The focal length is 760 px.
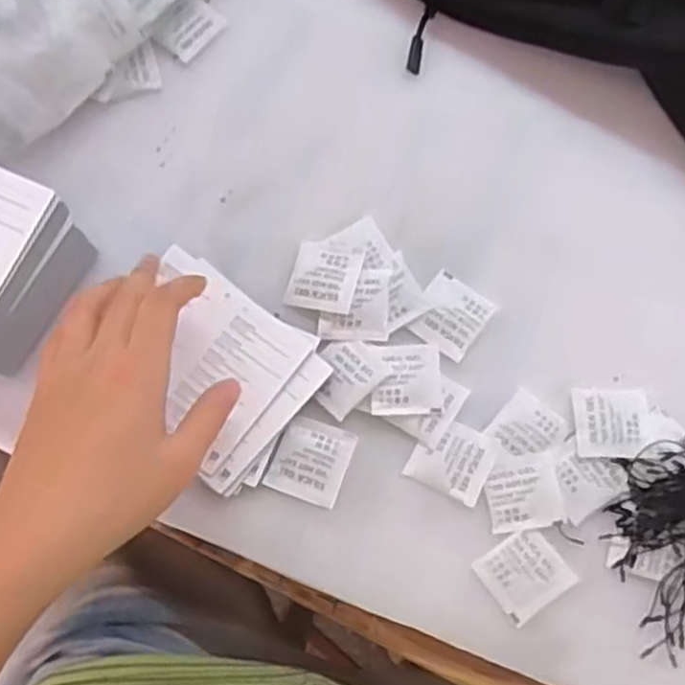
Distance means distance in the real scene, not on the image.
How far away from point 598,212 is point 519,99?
0.278 ft

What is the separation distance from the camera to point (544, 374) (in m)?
0.428

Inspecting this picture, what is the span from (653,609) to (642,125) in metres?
0.279

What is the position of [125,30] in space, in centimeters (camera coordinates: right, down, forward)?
(-12.7, -18.1, 45.8)

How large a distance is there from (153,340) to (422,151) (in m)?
0.218

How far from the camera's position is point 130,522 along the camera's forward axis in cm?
31.7

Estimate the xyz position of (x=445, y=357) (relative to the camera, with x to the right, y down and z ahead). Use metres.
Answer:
(0.057, 0.009, 0.426)

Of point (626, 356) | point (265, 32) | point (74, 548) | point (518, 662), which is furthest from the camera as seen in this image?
point (265, 32)

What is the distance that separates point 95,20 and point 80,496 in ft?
0.944

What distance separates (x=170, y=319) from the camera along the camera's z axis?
0.352 m

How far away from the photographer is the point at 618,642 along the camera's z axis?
38.6 cm

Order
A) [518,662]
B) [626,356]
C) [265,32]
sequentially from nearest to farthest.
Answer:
1. [518,662]
2. [626,356]
3. [265,32]

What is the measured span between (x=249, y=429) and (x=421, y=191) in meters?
0.178

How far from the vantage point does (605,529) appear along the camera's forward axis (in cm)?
40.2

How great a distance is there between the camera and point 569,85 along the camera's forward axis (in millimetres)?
476

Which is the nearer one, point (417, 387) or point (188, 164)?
point (417, 387)

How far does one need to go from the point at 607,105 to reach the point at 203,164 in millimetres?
244

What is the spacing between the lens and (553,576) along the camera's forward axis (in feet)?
1.288

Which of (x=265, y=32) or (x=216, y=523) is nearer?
(x=216, y=523)

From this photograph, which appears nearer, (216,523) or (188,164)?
(216,523)

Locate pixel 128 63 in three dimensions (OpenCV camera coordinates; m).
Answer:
(-0.129, -0.167, 0.471)

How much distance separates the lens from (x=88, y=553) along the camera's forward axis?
12.02 inches

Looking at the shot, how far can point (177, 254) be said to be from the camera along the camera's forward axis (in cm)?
43.0
